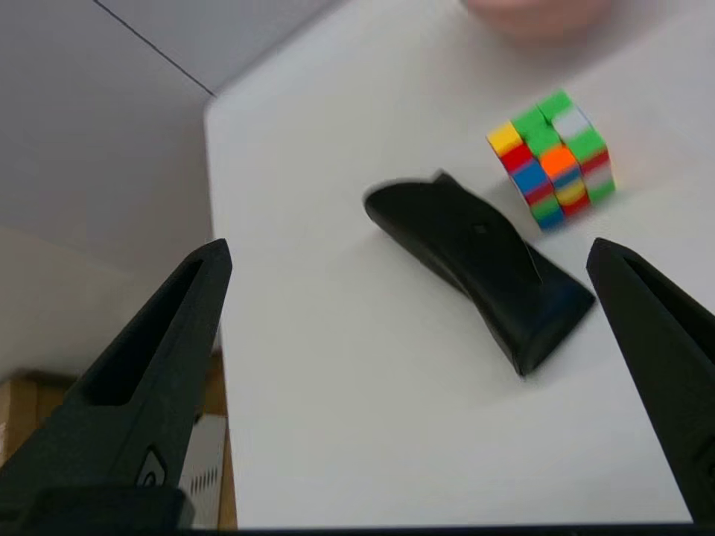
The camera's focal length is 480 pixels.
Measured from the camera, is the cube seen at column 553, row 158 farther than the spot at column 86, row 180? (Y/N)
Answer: N
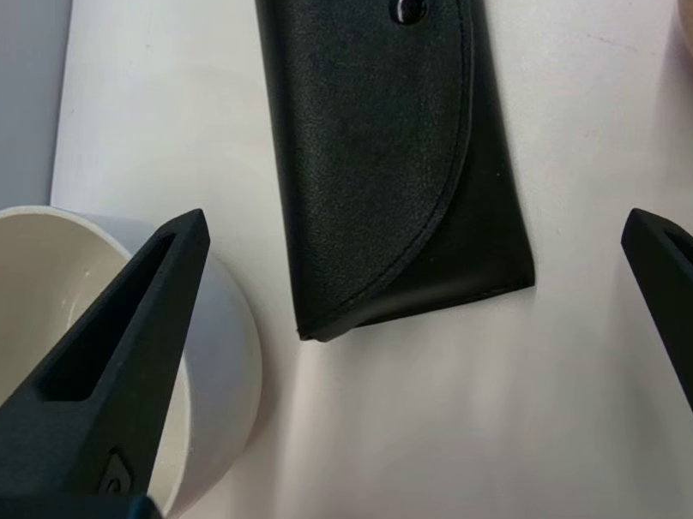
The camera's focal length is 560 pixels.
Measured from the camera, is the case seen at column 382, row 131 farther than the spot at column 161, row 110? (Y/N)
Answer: N
